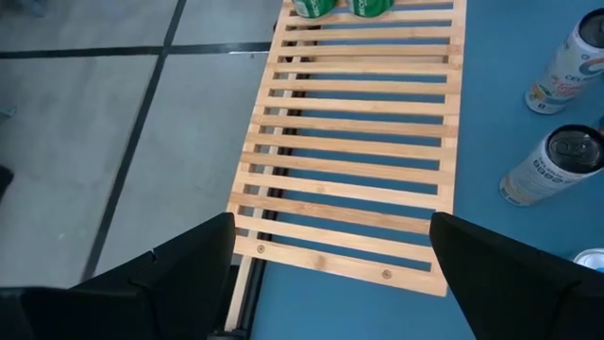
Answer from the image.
Compute the lateral displacement of the can at x=564, y=161 from the center of the fingertips.
Answer: 10.0 inches right
What distance along the pointing axis separates the jaws from the can at x=564, y=161?
Answer: 7.8 inches
From the tips of the fingers, how far forward along the approach axis is the black lid at x=576, y=142?
Answer: 8.2 inches
For alignment with the black lid at x=576, y=142, is a rightward move of the end effector required?
Answer: yes
